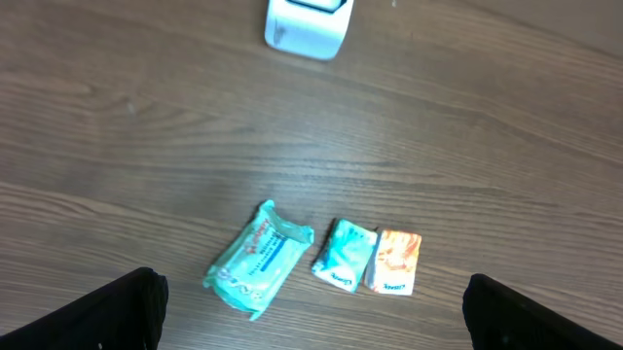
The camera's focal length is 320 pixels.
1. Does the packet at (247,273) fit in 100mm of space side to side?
Yes
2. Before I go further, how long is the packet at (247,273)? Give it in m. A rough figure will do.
0.11m
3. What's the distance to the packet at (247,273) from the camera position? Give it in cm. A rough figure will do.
35cm
